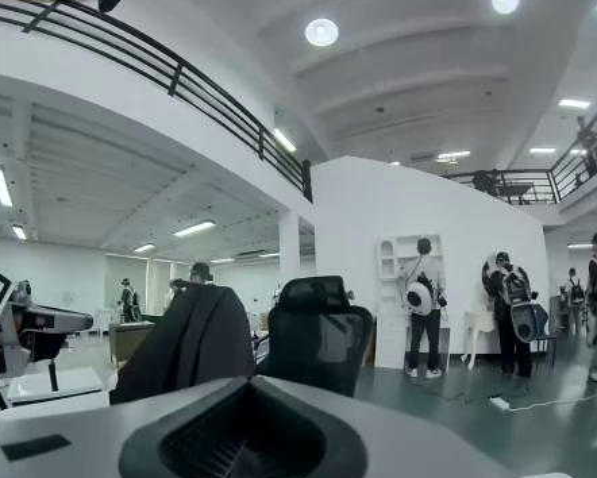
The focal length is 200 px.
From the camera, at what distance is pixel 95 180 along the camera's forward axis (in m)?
1.901

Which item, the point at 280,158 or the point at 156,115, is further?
the point at 280,158

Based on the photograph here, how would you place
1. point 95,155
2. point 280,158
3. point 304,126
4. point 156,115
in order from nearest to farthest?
point 156,115 → point 95,155 → point 280,158 → point 304,126

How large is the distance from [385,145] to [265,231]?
5094mm

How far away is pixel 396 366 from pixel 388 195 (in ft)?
8.963

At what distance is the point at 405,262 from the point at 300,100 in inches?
175.40

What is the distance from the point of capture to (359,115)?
555.7 centimetres

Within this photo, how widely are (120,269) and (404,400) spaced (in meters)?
7.472

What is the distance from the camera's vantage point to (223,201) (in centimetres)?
327.8

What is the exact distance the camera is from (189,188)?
2.427 metres

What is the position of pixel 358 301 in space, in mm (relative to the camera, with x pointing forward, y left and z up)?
(3177, -986, -979)

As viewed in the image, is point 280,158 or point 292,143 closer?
point 280,158

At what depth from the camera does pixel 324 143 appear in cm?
587.3

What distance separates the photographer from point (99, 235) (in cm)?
361.6

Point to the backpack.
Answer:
[523, 317]

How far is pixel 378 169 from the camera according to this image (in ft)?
12.089

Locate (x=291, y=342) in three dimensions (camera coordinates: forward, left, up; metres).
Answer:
(0.910, 0.023, -0.499)

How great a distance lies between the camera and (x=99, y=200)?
7.719ft
